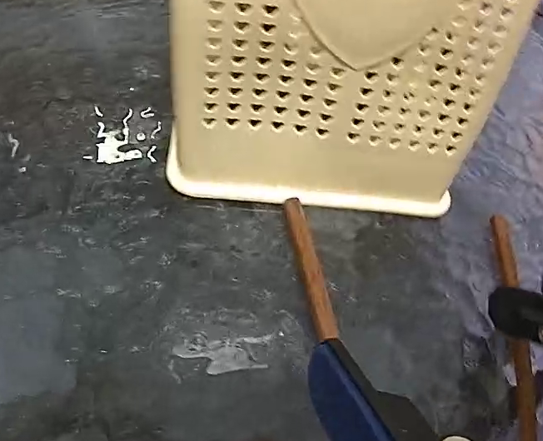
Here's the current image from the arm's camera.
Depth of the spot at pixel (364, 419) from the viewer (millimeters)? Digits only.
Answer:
93
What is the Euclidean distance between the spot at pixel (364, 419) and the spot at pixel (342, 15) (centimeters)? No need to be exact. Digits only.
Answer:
12
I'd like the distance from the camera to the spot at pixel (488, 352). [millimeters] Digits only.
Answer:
190
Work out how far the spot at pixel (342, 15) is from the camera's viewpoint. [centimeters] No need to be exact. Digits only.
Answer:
16
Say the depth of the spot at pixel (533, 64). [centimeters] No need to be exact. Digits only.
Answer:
39
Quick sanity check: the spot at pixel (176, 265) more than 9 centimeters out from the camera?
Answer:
Yes
